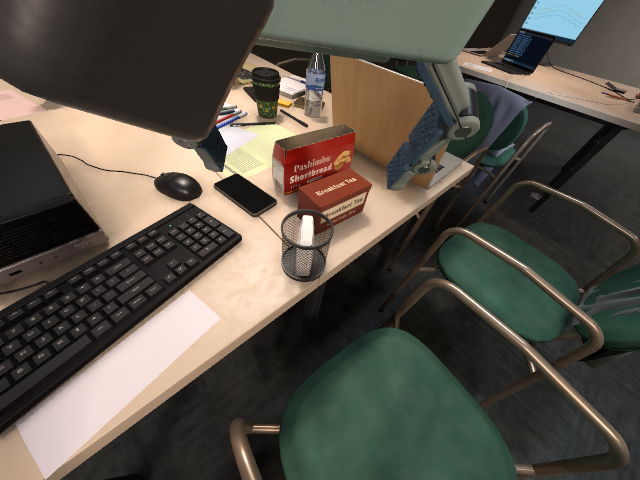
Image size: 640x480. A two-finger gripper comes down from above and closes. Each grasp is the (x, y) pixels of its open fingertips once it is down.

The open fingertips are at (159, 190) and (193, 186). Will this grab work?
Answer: No

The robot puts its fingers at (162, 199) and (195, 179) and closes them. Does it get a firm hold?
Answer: Yes

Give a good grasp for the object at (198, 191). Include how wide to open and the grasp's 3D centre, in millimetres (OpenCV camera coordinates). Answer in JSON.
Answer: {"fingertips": [[167, 198], [201, 185]], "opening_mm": 74, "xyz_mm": [-293, -105, 514]}

